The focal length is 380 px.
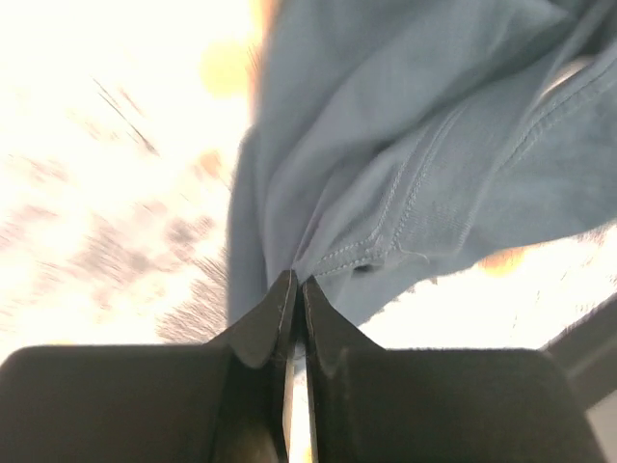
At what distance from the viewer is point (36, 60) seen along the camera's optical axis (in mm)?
177

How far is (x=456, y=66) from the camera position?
19.6 centimetres

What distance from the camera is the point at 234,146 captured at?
0.212m

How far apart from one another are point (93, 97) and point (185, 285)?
4.52 inches

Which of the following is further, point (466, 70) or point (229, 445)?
point (466, 70)

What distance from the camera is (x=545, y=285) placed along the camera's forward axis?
1.008ft

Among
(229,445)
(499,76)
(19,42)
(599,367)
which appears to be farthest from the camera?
(599,367)

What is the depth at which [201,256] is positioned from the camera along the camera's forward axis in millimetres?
230

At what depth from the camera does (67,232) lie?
0.207 meters

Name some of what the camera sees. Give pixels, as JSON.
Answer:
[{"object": "blue t-shirt", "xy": [415, 145]}]

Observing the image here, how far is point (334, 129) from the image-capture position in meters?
0.199

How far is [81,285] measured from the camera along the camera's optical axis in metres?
0.219

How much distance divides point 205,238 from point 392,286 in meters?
0.129

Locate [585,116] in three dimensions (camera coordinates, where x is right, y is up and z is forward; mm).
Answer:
(159, 66, 209)

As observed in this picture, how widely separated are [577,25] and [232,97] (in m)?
0.186

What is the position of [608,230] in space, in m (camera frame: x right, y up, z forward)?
(0.249, 0.004, 0.302)

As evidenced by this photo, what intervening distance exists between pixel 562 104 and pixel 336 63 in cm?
12.3

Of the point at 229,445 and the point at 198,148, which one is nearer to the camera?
the point at 229,445
